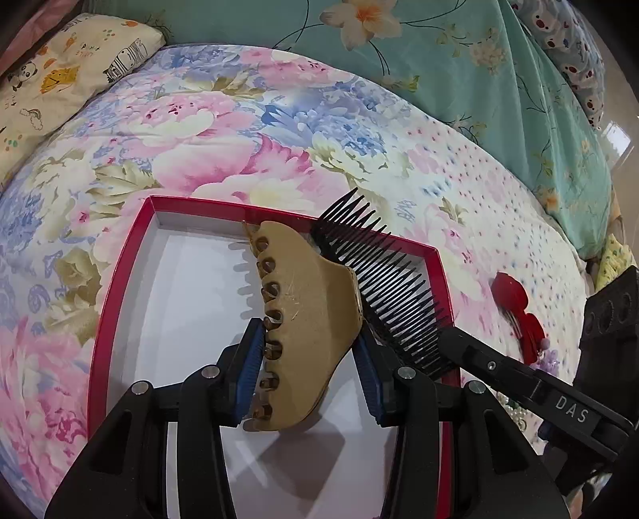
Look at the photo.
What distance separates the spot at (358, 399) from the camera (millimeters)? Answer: 133mm from the camera.
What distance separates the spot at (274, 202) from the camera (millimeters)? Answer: 182mm from the camera.
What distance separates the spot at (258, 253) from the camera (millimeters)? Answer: 141mm from the camera.
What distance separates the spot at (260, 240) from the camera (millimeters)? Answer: 142mm from the camera.
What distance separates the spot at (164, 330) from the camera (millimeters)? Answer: 119mm from the camera.
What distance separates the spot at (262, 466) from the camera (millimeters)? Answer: 99mm from the camera.
